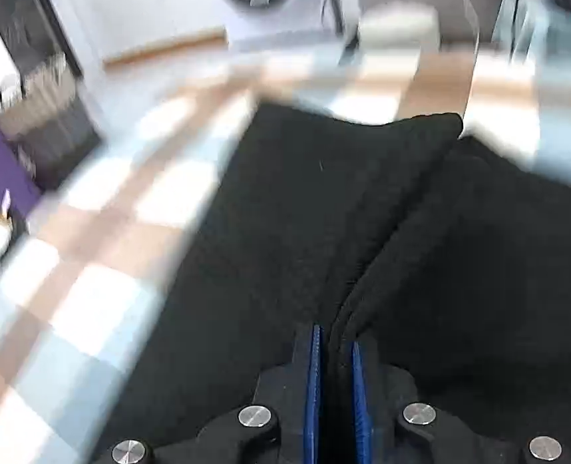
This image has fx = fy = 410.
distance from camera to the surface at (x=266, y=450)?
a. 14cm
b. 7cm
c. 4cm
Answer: b. 7cm
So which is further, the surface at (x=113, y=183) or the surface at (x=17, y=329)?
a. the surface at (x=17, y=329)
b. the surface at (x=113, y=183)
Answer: b. the surface at (x=113, y=183)
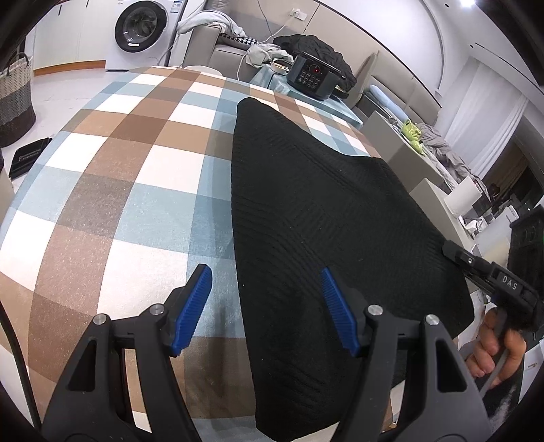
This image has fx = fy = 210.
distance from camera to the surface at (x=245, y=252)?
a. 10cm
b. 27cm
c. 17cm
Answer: c. 17cm
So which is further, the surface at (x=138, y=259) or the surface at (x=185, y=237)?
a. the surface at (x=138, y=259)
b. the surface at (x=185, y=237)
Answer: b. the surface at (x=185, y=237)
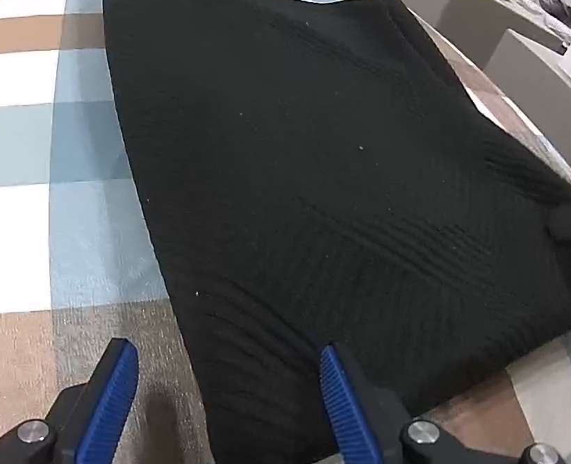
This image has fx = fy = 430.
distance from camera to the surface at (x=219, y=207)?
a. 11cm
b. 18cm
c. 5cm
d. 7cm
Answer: b. 18cm
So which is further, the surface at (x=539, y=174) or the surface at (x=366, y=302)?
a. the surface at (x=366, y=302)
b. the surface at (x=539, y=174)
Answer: b. the surface at (x=539, y=174)
